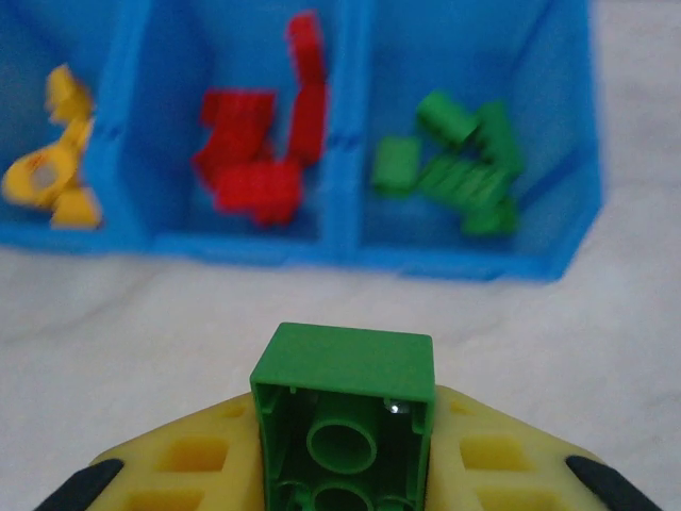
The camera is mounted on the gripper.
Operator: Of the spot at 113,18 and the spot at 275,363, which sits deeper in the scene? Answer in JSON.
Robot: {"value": "spot at 113,18"}
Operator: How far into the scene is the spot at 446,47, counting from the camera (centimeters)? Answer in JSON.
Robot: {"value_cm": 38.7}
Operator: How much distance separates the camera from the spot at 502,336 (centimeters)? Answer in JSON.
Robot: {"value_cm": 33.0}
